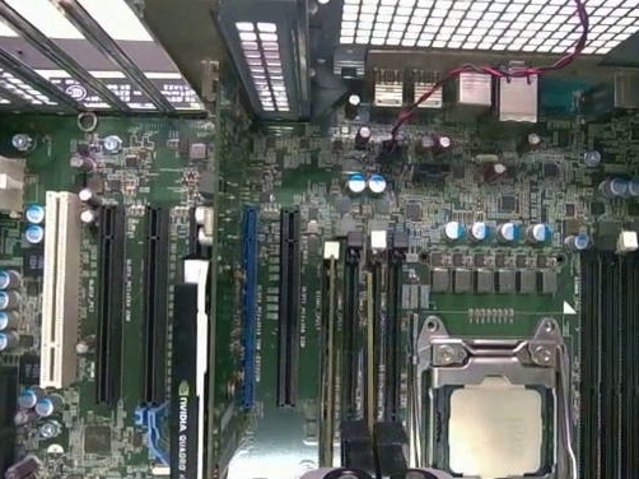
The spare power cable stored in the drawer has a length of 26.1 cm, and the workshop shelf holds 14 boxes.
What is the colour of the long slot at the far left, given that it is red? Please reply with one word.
White
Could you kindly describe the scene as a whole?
The view looks onto the interior of an open computer case, where a green circuit board fills most of the frame. Several long slots and an upright card occupy the left and centre, while a metal-framed processor sits at the lower right. Perforated metal panels and a twisted red and black cable appear near the top.
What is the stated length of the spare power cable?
The spare power cable is stated to be 26.1 cm long.
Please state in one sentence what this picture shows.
The picture shows the inside of a computer, with a green circuit board carrying expansion slots, memory modules and a processor.
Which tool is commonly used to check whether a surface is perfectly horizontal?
A spirit level
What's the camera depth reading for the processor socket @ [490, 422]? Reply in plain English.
The distance between the lens and the processor socket @ [490, 422] is 8.9 inches.
